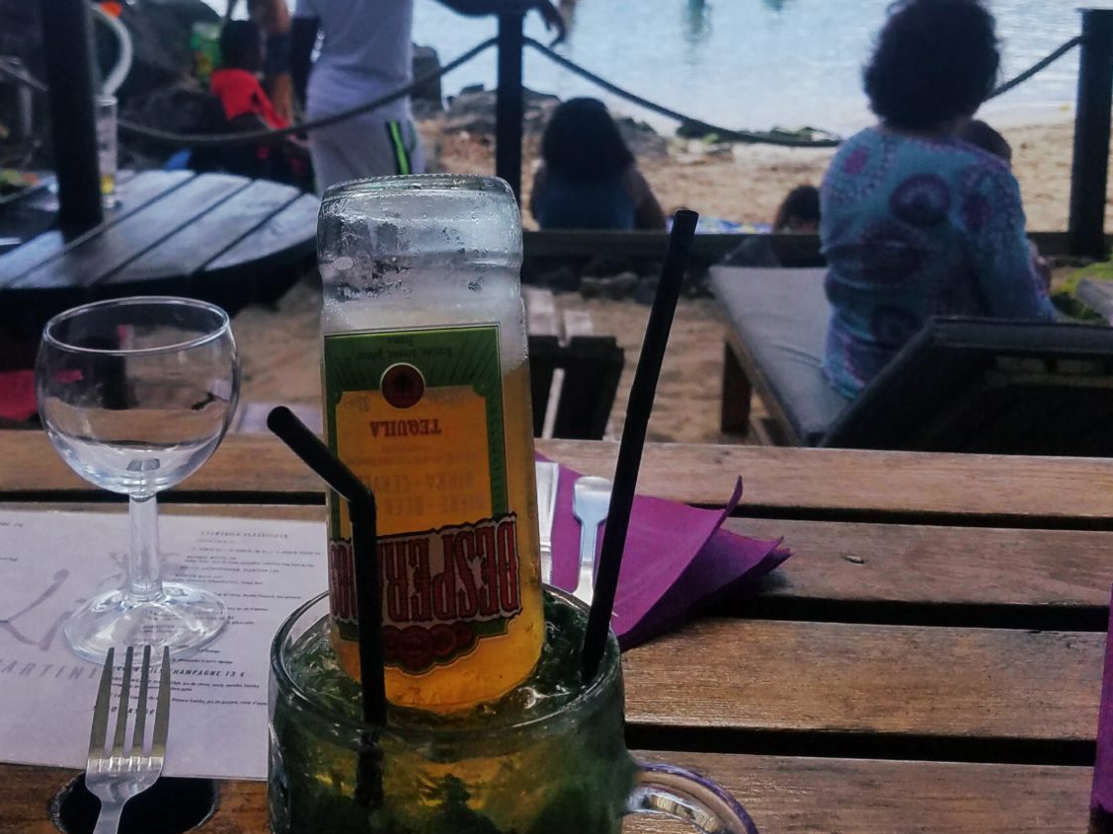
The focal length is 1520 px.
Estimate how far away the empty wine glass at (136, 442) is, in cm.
67.9
